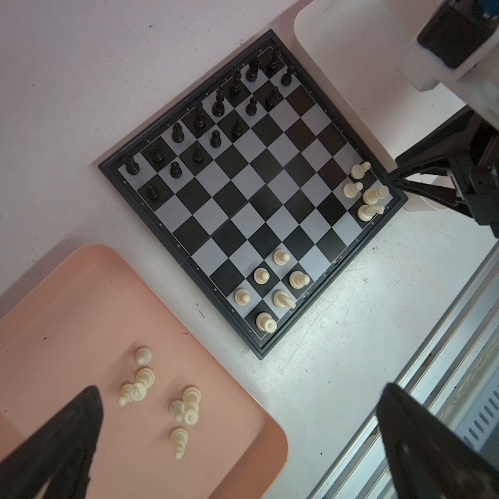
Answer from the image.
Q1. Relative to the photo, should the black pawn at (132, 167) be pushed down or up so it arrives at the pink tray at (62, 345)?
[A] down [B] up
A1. [A]

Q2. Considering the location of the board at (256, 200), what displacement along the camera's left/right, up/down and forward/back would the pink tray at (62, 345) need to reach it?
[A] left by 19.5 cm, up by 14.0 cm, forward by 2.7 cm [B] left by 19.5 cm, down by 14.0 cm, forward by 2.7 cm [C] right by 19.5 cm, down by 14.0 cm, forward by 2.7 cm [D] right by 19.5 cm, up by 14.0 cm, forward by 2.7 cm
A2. [D]

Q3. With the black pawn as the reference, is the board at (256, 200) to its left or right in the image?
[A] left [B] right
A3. [B]

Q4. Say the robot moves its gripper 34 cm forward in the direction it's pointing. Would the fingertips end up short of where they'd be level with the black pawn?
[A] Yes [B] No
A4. [B]

